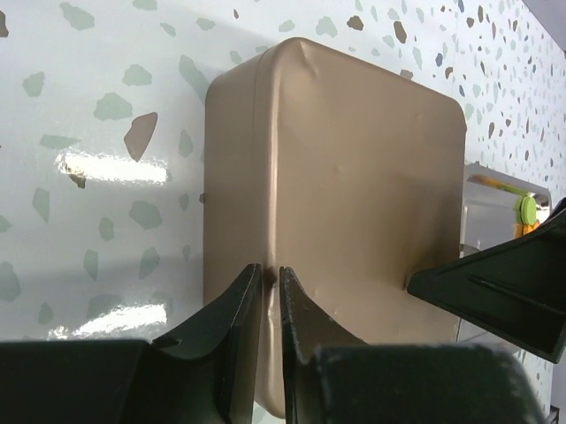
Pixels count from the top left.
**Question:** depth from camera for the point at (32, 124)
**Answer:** about 14.8 cm

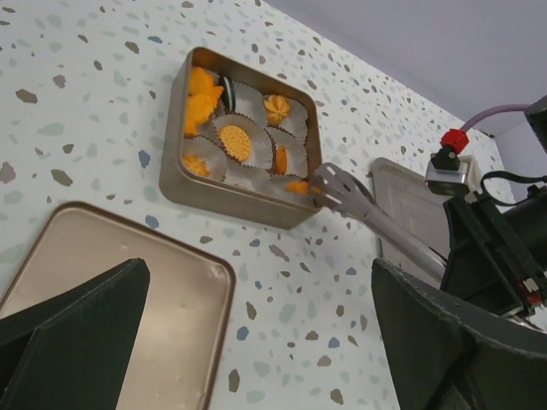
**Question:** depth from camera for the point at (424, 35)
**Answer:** about 76.3 cm

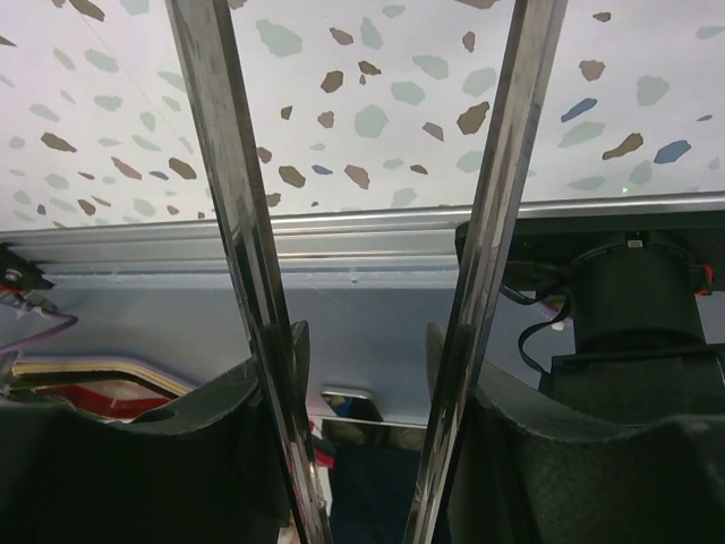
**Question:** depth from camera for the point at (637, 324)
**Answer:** about 22.6 cm

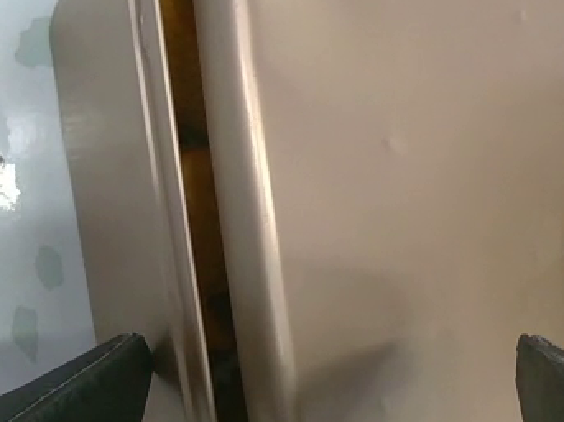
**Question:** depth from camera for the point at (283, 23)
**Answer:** about 13.6 cm

